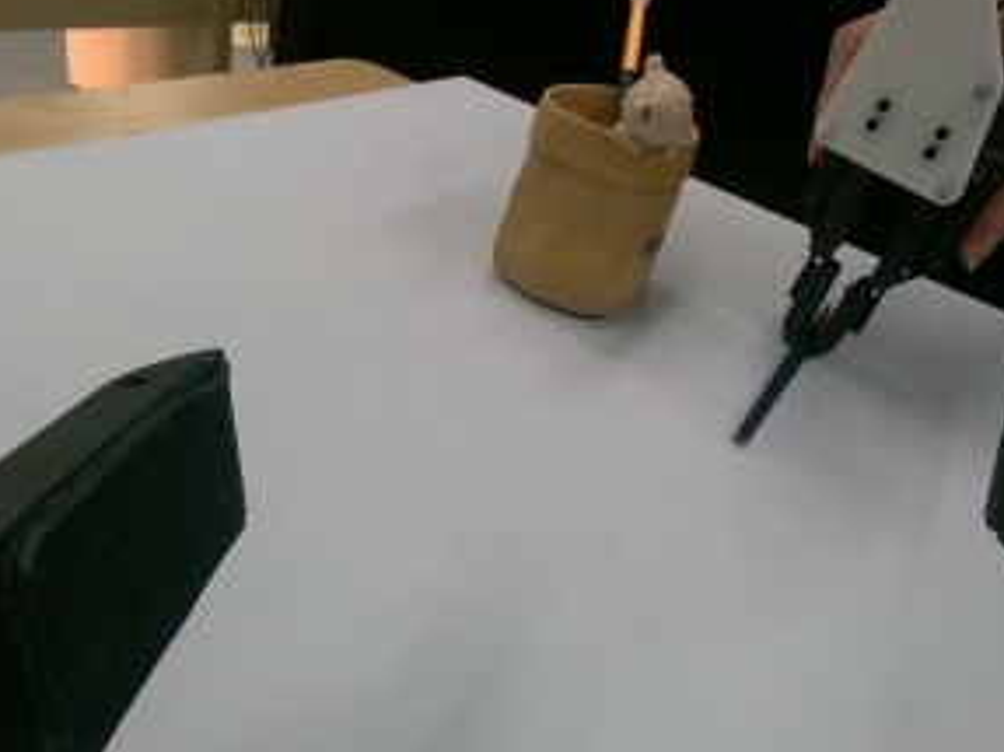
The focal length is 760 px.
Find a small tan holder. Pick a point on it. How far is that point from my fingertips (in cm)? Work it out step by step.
Where the fingertips would meet: at (599, 414), depth ≈ 11.4 cm
Small tan holder: at (592, 194), depth ≈ 29.8 cm
Forward = object depth - fingertip depth = 29.8 - 11.4 = 18.4 cm
Right of the fingertips ≈ 1.3 cm
Down from the fingertips ≈ -7.4 cm
Total distance = sqrt(forward^2 + right^2 + down^2) = sqrt(18.4^2 + 1.3^2 + (-7.4)^2) = 19.9 cm
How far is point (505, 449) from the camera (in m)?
0.246
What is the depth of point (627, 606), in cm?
20.7
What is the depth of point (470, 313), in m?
0.308
